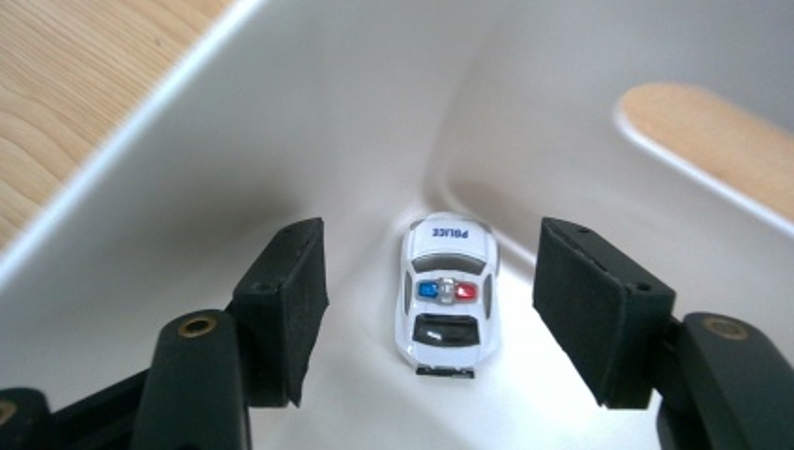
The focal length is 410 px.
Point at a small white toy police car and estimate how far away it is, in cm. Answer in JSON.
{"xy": [444, 317], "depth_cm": 14.7}
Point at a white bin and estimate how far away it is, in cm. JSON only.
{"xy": [360, 113], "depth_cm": 9.1}
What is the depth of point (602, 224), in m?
0.13
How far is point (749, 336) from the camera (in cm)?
6.4
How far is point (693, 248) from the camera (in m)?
0.12
